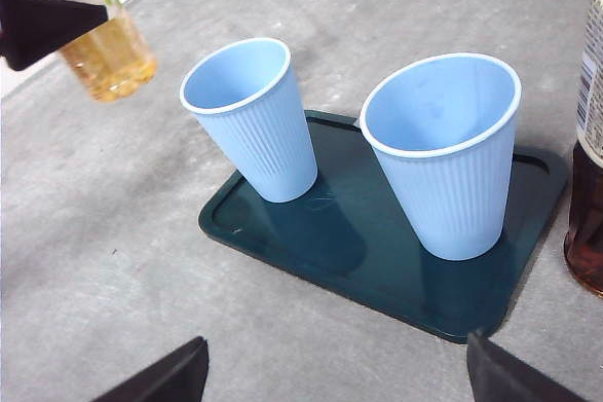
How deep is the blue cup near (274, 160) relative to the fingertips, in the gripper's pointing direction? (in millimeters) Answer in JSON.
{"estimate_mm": 241}
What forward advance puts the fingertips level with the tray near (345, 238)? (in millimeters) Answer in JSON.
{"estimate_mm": 219}
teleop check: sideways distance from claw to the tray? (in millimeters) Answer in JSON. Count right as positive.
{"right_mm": 6}
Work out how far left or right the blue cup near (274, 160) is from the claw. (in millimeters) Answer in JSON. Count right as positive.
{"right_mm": -47}
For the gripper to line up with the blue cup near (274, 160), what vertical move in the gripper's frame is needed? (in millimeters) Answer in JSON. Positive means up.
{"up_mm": 1}
